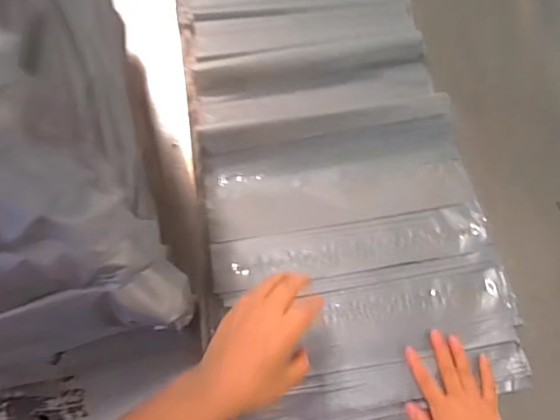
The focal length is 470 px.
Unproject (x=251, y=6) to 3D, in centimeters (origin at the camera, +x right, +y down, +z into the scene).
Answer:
(-4.7, -34.0, 77.0)

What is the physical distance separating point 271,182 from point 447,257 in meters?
0.255

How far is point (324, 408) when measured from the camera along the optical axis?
548mm

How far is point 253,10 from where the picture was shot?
767 millimetres

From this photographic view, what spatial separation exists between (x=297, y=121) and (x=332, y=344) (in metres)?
0.296

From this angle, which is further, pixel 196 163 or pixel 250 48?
pixel 250 48

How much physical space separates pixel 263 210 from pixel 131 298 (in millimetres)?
260

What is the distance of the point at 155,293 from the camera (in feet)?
1.428

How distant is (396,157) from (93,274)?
43.5cm

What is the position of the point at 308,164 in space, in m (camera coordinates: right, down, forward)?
(0.041, -0.064, 0.648)

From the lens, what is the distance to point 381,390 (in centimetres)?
55.3

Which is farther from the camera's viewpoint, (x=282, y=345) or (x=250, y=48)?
(x=250, y=48)

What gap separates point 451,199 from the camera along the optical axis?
0.620 m

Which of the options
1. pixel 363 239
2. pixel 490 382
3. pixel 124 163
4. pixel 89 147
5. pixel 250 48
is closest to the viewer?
pixel 89 147

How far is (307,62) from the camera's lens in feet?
2.384

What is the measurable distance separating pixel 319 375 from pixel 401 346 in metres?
0.105

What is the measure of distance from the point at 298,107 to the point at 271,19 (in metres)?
0.179

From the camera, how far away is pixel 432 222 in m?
0.614

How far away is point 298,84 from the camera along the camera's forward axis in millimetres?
713

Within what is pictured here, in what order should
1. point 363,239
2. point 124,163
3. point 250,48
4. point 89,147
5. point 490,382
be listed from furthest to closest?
point 250,48 → point 363,239 → point 490,382 → point 124,163 → point 89,147

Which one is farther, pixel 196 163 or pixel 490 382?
pixel 196 163

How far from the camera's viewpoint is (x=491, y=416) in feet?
1.676

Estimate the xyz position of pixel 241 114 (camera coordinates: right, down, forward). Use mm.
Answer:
(-56, -144, 702)
